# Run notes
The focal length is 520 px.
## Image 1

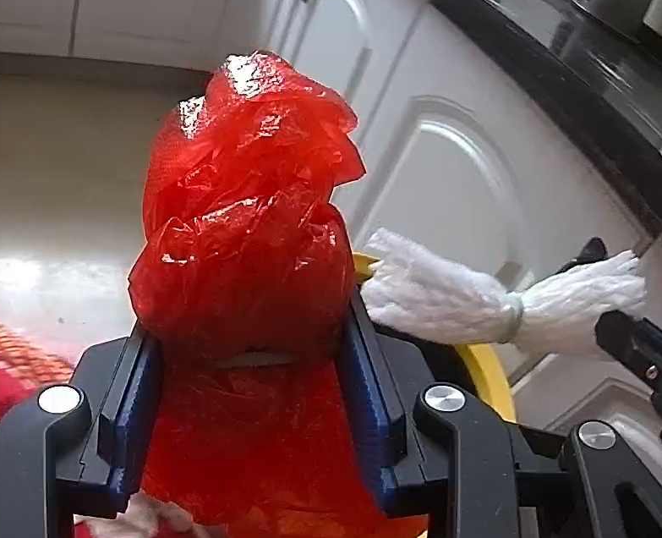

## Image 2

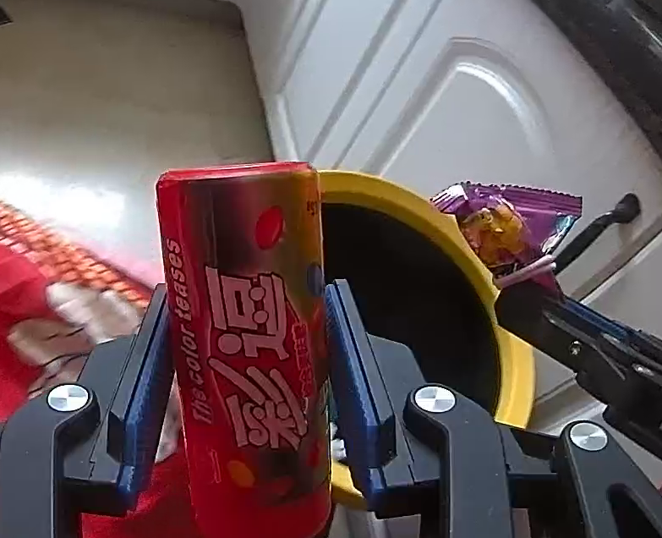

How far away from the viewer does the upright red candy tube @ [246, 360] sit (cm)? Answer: I'd estimate 9.8 centimeters.
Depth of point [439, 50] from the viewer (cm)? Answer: That's 58.0 centimeters.
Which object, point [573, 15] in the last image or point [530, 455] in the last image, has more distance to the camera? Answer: Point [573, 15] in the last image lies farther out.
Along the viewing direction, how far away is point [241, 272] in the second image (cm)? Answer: Looks like 9.4 centimeters.
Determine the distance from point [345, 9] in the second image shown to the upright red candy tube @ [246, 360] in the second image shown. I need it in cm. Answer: About 82.5 centimeters.
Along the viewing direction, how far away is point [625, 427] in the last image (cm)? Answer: The camera is 13.1 centimeters from point [625, 427] in the last image.
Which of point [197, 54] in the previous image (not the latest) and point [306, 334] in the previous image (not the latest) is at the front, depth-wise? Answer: It looks like point [306, 334] in the previous image (not the latest) is nearer.
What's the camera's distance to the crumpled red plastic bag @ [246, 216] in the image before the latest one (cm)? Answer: It's roughly 9.7 centimeters from the lens.
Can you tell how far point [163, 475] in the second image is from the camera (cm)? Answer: It's 20.0 centimeters away.
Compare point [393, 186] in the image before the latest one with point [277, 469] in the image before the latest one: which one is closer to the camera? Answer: Point [277, 469] in the image before the latest one.
